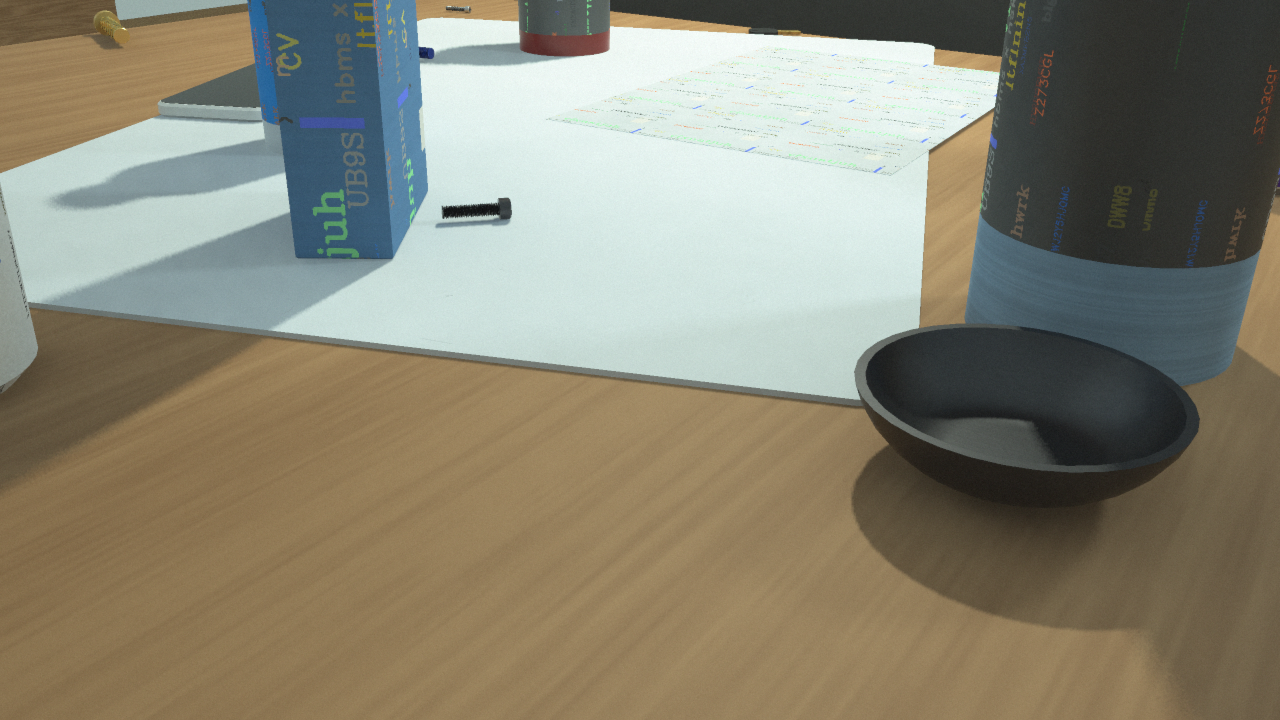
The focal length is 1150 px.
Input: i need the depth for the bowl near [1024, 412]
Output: about 33 cm
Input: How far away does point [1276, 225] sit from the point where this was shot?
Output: about 51 cm
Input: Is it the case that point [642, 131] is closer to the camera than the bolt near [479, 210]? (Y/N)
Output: N
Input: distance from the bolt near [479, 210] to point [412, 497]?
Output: about 22 cm
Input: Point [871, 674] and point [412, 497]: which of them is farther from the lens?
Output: point [412, 497]
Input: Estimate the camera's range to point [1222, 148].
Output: about 33 cm
